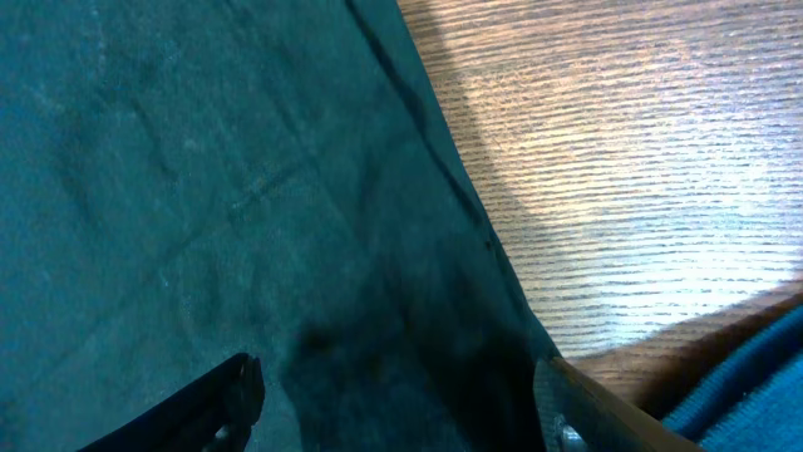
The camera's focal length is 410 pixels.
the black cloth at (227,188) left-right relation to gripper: left
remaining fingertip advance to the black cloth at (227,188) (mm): 53
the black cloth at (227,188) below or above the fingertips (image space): above
